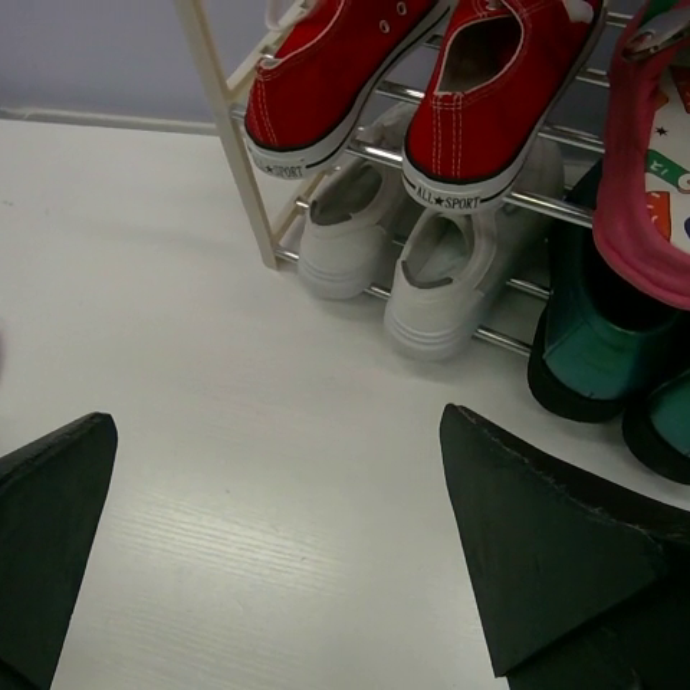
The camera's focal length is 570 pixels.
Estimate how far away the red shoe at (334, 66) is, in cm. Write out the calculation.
Real size ≈ 5.8 cm
Edge pixels: (291, 32), (369, 94)
Size in the image = √((369 - 291)² + (94 - 32)²) = 100 px
Distance = focal length · real size / size in the image = 570 · 5.8 / 100 = 33.1 cm
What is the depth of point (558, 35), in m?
0.30
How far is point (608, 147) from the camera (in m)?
0.31
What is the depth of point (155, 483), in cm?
47.4
